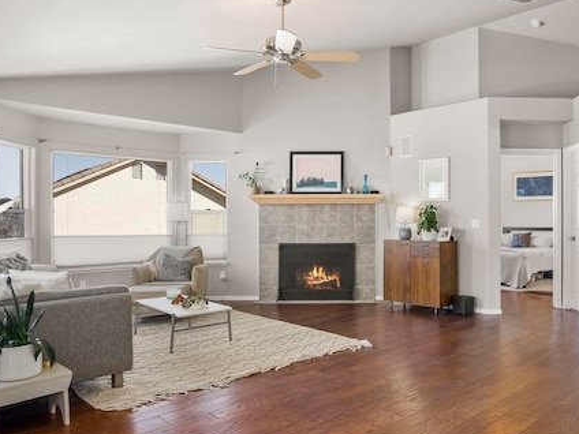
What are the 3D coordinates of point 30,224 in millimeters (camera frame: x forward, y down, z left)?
(6849, 117, 3422)

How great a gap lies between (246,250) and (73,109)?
2.99m

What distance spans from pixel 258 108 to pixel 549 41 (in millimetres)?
4271

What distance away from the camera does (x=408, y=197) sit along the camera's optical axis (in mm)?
6802

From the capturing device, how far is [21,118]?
6610 millimetres

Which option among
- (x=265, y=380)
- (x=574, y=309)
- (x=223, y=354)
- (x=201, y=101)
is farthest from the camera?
(x=201, y=101)

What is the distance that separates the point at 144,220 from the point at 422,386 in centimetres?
552

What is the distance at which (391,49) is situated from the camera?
23.2 ft

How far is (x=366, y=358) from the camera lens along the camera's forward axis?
4185mm

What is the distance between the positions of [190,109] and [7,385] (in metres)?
5.18

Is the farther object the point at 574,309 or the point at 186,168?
the point at 186,168

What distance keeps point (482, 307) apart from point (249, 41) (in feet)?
14.3

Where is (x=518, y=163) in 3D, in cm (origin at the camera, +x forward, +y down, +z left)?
(978, -114, -484)

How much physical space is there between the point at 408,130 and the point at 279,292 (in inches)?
121

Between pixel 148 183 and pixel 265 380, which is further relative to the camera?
pixel 148 183

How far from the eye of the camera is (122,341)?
356 centimetres

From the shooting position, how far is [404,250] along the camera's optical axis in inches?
249

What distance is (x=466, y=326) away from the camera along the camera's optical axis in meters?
5.28

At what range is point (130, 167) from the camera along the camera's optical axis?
772 cm

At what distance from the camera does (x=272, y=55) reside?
439cm

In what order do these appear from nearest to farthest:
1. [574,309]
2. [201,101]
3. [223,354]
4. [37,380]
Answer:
1. [37,380]
2. [223,354]
3. [574,309]
4. [201,101]

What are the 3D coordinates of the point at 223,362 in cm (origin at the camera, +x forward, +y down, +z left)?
(413, 125, 56)

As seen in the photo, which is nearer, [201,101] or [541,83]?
[541,83]
